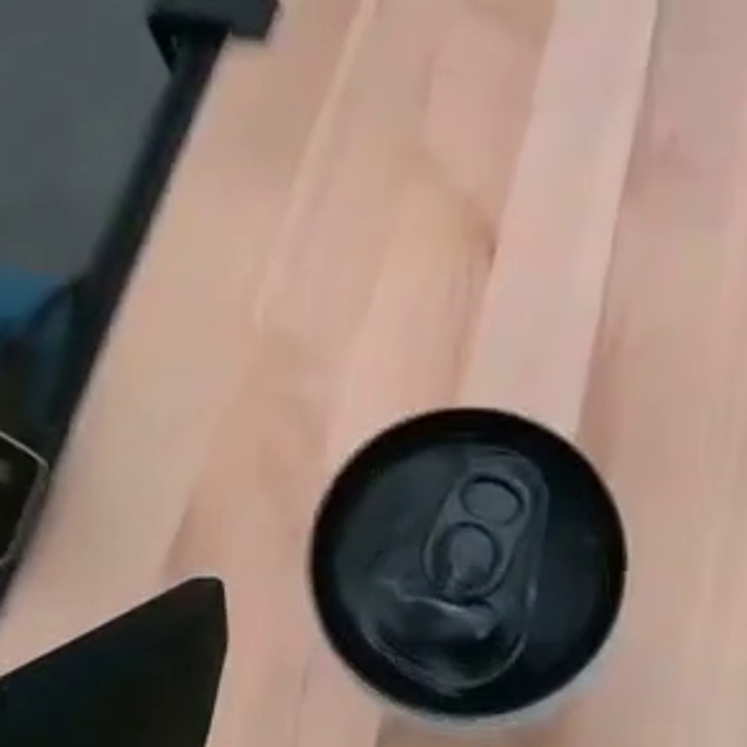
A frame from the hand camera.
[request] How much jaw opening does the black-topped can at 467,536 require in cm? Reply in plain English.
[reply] The real width of the black-topped can at 467,536 is roughly 5.4 centimeters.
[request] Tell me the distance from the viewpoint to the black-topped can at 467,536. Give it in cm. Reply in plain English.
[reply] In this image, the depth of the black-topped can at 467,536 is roughly 14.4 centimeters.
